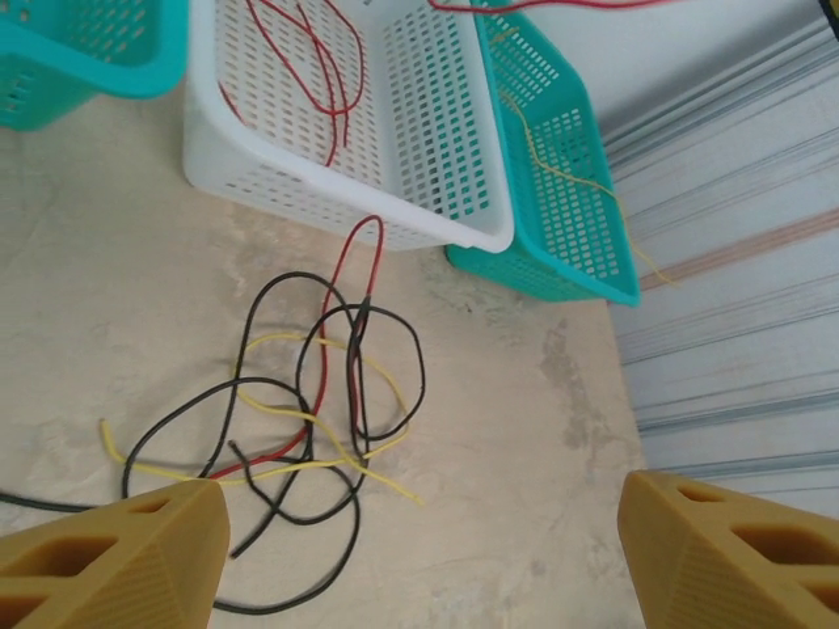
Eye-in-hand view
Question: To lose sight of the teal basket seen at <68, 51> as quickly as possible by panning, which way should the camera go, right or left?
Answer: Right

Question: To get the teal basket seen at <68, 51> out of the picture by the shortest sideways route, do I slide it left or right?
Answer: Left

